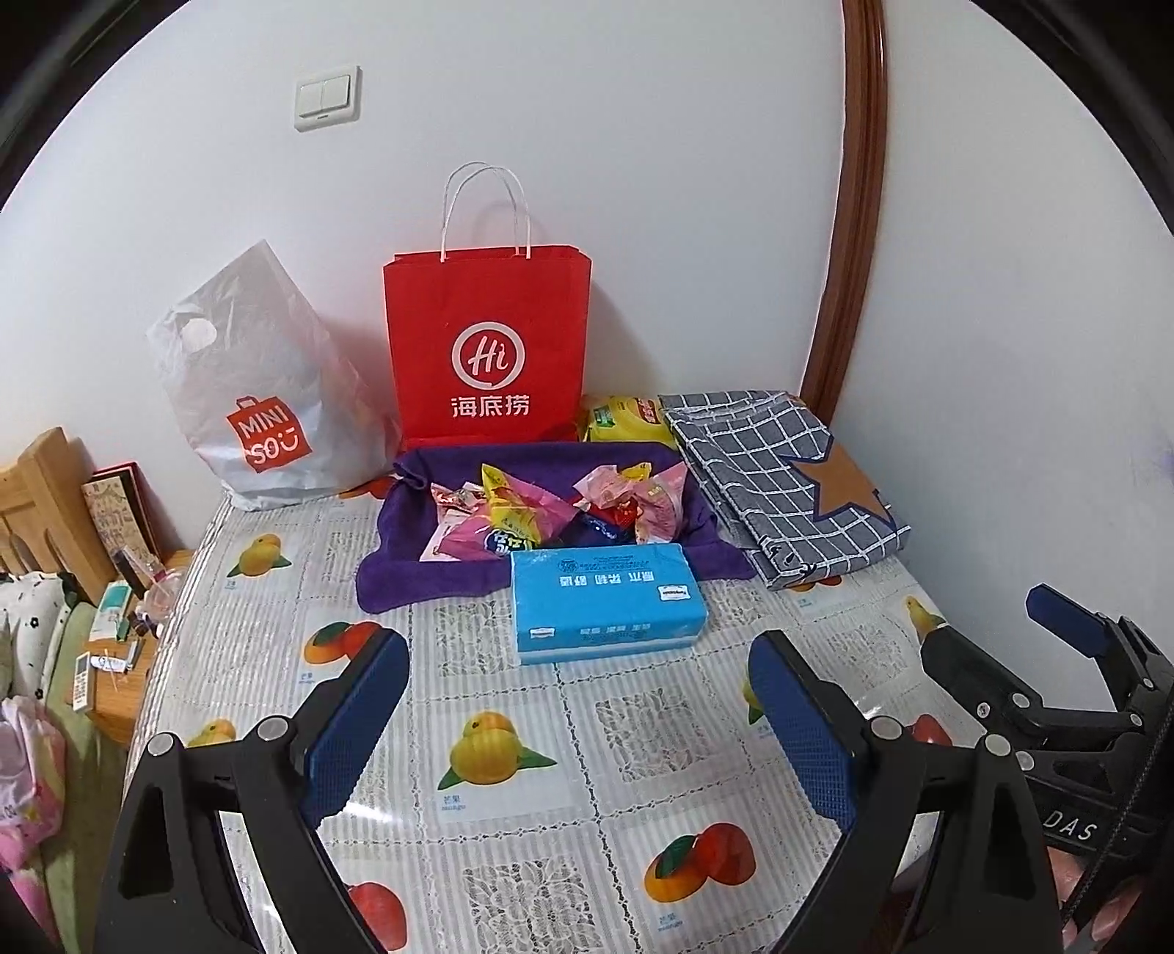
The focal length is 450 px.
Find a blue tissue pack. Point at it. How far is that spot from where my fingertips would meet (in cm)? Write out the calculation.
Where the fingertips would meet: pixel (578, 627), depth ≈ 13.1 cm
Blue tissue pack: pixel (580, 601), depth ≈ 34.6 cm
Forward = object depth − fingertip depth = 34.6 − 13.1 = 21.5 cm
Right of the fingertips ≈ 0.2 cm
Down from the fingertips ≈ 3.6 cm
Straight-line distance = √(forward² + right² + down²) = √(21.5² + 0.2² + 3.6²) = 21.8 cm
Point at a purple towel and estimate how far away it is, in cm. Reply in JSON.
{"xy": [393, 577], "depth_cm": 38.6}
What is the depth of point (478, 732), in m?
0.307
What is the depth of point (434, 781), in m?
0.270
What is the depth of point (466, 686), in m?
0.339
